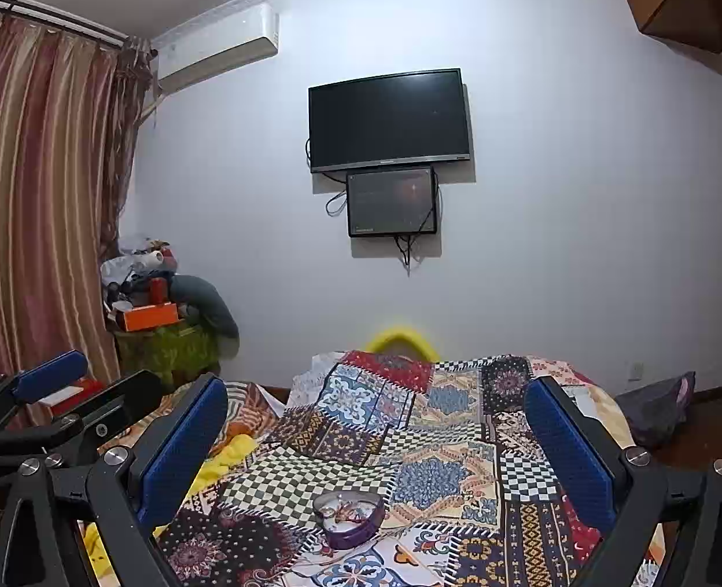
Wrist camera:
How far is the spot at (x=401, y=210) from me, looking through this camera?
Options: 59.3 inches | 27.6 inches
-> 59.3 inches
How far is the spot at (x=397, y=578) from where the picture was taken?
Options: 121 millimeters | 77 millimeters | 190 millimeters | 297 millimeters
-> 297 millimeters
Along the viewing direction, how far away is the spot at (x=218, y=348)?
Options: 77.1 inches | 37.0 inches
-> 77.1 inches
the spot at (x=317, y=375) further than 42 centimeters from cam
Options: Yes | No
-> Yes
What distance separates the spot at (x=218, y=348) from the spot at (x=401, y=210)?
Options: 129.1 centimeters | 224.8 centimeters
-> 129.1 centimeters
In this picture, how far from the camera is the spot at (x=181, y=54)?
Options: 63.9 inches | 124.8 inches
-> 63.9 inches
